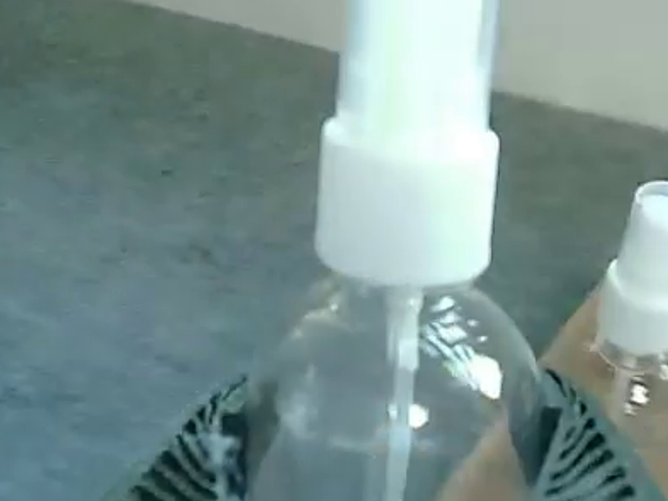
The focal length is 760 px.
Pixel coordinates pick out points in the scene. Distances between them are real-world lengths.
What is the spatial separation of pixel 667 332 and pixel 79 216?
324mm

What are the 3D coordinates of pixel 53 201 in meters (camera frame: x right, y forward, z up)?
(-0.150, 0.435, 0.027)

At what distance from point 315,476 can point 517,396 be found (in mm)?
29

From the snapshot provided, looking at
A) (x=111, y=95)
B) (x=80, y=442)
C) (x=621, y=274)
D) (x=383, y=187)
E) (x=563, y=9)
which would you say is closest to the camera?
(x=383, y=187)

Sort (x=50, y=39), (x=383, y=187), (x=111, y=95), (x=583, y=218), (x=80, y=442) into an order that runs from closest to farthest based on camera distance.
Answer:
1. (x=383, y=187)
2. (x=80, y=442)
3. (x=583, y=218)
4. (x=111, y=95)
5. (x=50, y=39)

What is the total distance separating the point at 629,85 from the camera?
0.429 metres

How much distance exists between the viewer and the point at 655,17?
398 mm

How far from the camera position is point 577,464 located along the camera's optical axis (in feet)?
0.311

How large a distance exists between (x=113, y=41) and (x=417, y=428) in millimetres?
514

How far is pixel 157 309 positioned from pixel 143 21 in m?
0.286

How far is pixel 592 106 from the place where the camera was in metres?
0.449

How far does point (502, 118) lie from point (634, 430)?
0.271 meters

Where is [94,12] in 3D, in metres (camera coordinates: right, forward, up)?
(-0.175, 0.588, 0.175)

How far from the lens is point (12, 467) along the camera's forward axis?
31.8 cm

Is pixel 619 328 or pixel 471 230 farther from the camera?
pixel 619 328

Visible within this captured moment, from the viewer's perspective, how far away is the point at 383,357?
0.100 m

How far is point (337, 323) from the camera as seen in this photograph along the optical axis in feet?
0.341

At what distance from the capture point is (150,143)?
0.464 metres

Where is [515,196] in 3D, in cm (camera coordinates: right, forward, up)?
(9.6, 39.6, 2.9)

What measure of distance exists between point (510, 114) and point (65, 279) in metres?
0.259

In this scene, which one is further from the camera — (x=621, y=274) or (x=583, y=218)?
(x=583, y=218)

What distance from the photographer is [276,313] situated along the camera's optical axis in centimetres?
35.8

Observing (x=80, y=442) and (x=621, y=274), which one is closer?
(x=621, y=274)
